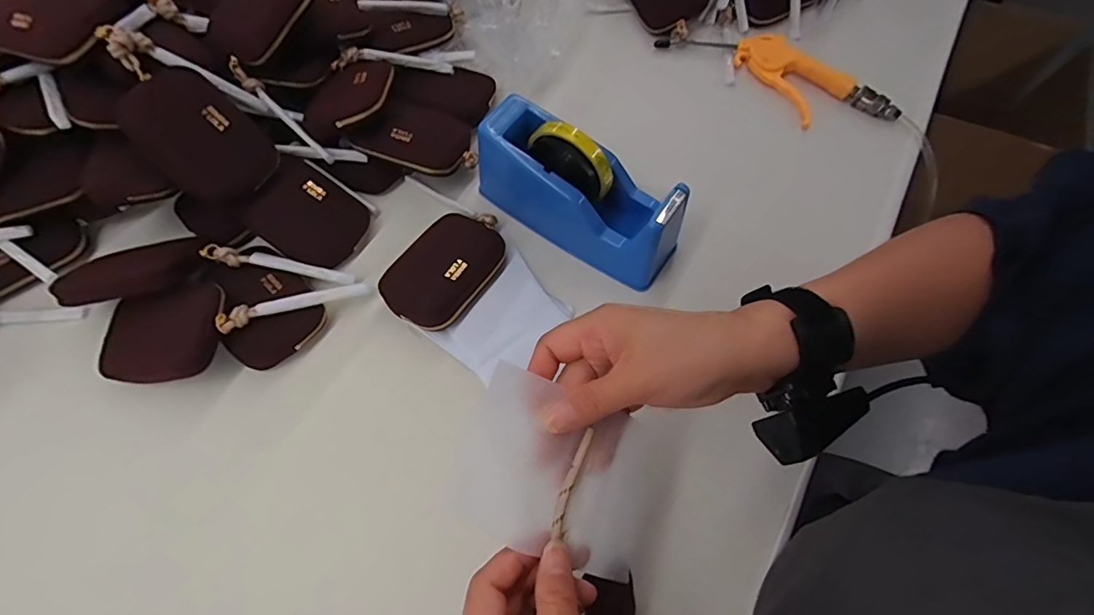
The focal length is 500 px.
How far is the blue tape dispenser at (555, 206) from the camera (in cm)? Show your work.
Opposite edges: (477, 139), (676, 247)
Physical size ~ 21.0 cm
Size in the image = sqrt((676 - 477)**2 + (247 - 139)**2) = 226 px
Distance = focal length * physical size / size in the image = 500 * 21.0 / 226 = 46.5 cm
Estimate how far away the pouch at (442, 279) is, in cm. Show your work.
Opposite edges: (487, 225), (399, 317)
Physical size ~ 11.9 cm
Size in the image = sqrt((487 - 399)**2 + (317 - 225)**2) = 127 px
Distance = focal length * physical size / size in the image = 500 * 11.9 / 127 = 46.9 cm
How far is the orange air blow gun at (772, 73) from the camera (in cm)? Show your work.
Opposite edges: (654, 43), (900, 116)
Physical size ~ 29.8 cm
Size in the image = sqrt((900 - 654)**2 + (116 - 43)**2) = 257 px
Distance = focal length * physical size / size in the image = 500 * 29.8 / 257 = 58.0 cm
